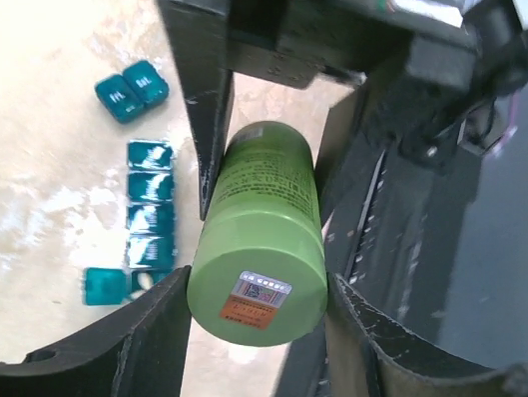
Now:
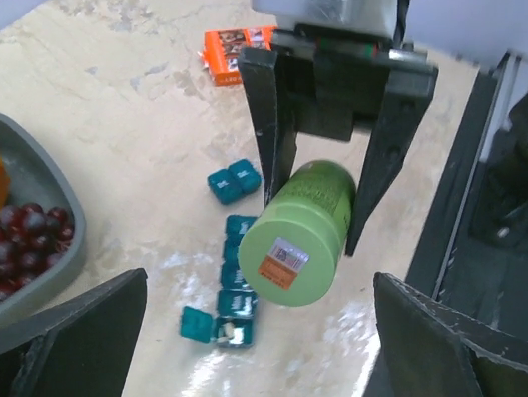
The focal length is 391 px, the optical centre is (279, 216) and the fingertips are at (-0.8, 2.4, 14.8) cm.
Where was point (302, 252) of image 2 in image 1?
[281, 282]
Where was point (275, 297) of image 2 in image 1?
[247, 340]
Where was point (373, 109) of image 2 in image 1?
[356, 69]
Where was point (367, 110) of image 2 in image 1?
[347, 68]
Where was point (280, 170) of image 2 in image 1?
[221, 147]
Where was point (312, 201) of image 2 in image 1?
[286, 202]
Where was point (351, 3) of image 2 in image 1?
out of view
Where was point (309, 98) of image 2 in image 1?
[264, 41]
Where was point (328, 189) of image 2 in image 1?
[297, 176]
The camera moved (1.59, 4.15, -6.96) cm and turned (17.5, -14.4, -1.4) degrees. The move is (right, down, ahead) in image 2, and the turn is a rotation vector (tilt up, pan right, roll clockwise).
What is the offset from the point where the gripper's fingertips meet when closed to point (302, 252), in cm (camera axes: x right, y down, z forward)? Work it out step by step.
Same point in image 1: (281, 282)
Lens distortion: small
Without the rotation = (281, 282) rotated by (-17.5, 14.4, 1.4) degrees = (385, 423)
Disparity in y = 423 - 252 = 171 px
Pixels from centre = 423 - 216 = 207 px
Depth = (focal length * move down - pixels from centre * move ahead) / disparity = (391 * 4.15 - 207 * (-6.96)) / 171 = (1622.65 - (-1440.72)) / 171 = 3063.37 / 171 = 17.9 cm
Right of the camera = (x - centre x) * depth / focal length = (302 - 279) * 17.9 / 391 = 1.1 cm
Down from the camera = (y - centre y) * depth / focal length = (252 - 216) * 17.9 / 391 = 1.6 cm
From the fingertips = (right, down, depth) - fingertips = (1.1, 1.6, 17.9) - (-0.8, 2.4, 14.8) = (1.9, -0.8, 3.1) cm
Between the fingers? no
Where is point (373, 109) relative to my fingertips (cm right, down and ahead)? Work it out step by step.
Same point in image 1: (356, 69)
Lens distortion: small
Without the rotation = (356, 69) rotated by (-17.5, 14.4, 1.4) degrees = (460, 192)
Disparity in x = 460 - 373 = 87 px
Pixels from centre = 460 - 279 = 181 px
Depth = (focal length * move right - pixels from centre * move ahead) / disparity = (391 * 1.59 - 181 * (-6.96)) / 87 = (621.69 - (-1259.76)) / 87 = 1881.45 / 87 = 21.6 cm
Right of the camera = (x - centre x) * depth / focal length = (373 - 279) * 21.6 / 391 = 5.2 cm
Down from the camera = (y - centre y) * depth / focal length = (109 - 216) * 21.6 / 391 = -5.9 cm
From the fingertips = (right, down, depth) - fingertips = (5.2, -5.9, 21.6) - (-0.8, 2.4, 14.8) = (6.0, -8.3, 6.8) cm
Between the fingers? no
